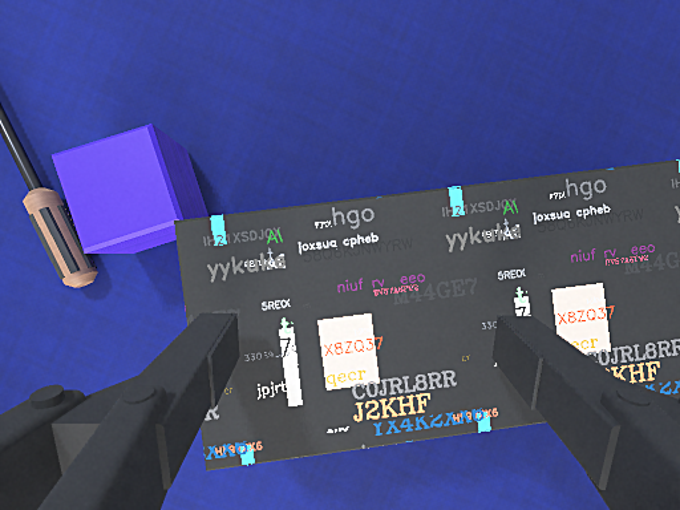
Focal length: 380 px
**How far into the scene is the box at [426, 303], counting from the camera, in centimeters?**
Maybe 11.7 cm.

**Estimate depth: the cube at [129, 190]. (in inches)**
It's 5.3 in away.

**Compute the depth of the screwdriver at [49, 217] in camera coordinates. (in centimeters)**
15.8 cm.

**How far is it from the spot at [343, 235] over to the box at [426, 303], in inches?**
Roughly 1.3 in.

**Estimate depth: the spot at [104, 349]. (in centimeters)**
17.2 cm, roughly.

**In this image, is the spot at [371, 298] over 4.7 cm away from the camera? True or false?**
True

